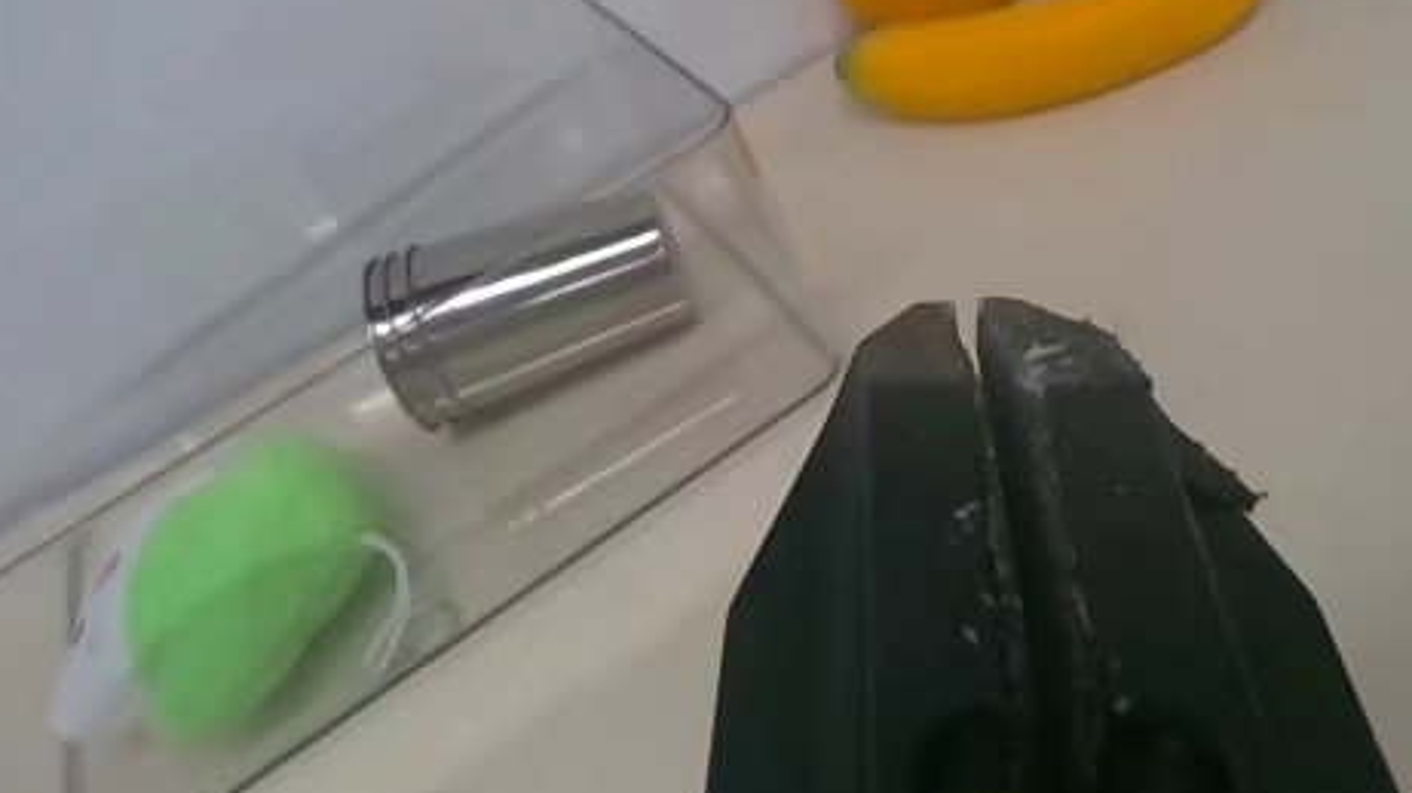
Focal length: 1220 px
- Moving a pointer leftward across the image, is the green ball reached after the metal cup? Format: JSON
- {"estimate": "yes"}
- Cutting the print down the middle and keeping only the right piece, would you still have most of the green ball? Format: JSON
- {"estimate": "no"}
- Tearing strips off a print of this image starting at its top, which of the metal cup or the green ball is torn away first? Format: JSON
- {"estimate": "the metal cup"}
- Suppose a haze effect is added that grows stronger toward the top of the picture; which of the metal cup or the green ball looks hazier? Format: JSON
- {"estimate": "the metal cup"}
